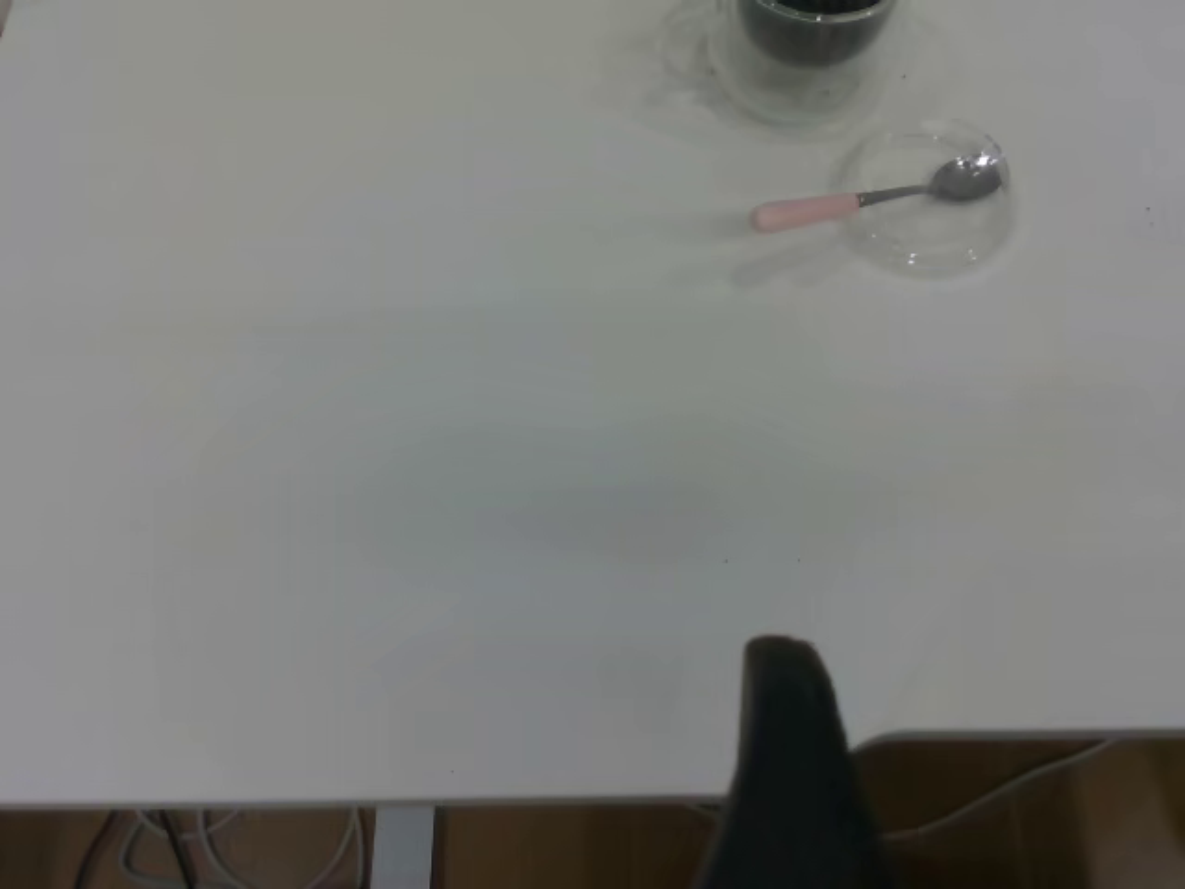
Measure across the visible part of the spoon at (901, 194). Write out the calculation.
Real size ≈ 12.6 cm
Edges: (757, 229), (998, 171)
Size in the image = √((998 − 757)² + (229 − 171)²) = 248 px
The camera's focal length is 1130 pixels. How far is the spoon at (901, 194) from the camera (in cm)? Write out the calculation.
Depth = focal length × real size / size in the image = 1130 × 12.6 / 248 = 57.4 cm
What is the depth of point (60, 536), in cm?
49.5
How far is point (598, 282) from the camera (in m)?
0.550
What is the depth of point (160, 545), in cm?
49.4
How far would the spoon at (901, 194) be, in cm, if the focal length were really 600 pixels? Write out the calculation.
Depth = focal length × real size / size in the image = 600 × 12.6 / 248 = 30.5 cm
